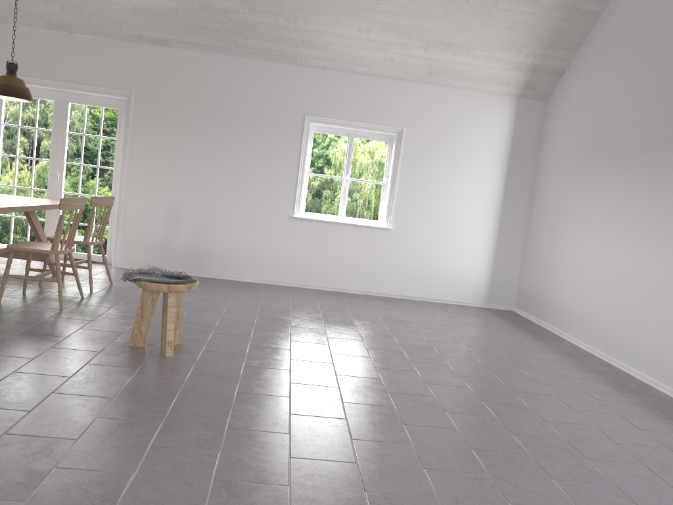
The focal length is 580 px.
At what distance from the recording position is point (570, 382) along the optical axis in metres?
4.38

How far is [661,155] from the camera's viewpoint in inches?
189

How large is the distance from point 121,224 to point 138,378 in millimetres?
4020

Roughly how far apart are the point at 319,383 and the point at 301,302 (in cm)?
260

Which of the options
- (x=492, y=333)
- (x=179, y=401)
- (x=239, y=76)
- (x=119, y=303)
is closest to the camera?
(x=179, y=401)

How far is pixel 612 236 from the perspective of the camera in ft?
17.7

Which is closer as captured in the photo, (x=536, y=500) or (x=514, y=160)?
(x=536, y=500)

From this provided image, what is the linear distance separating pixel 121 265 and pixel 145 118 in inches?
70.1

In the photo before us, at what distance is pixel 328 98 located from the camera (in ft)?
22.9

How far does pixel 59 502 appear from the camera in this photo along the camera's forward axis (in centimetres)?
203

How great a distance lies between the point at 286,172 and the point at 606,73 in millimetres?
3617

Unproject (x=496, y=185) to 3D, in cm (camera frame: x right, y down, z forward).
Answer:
(199, -83, 725)

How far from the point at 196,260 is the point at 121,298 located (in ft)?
5.87

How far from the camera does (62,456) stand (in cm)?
235

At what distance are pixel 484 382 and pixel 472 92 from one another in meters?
4.19

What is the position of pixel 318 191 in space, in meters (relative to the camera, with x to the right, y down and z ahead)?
(-0.23, -0.77, 7.30)

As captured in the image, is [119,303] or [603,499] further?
[119,303]

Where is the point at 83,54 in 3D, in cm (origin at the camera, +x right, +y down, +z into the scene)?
(-291, -228, 671)

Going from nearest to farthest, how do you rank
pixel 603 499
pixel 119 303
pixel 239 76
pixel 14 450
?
pixel 14 450, pixel 603 499, pixel 119 303, pixel 239 76

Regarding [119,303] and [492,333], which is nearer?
[119,303]

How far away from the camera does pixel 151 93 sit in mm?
6817

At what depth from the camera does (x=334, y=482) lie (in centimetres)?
241

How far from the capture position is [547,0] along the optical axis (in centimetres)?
596
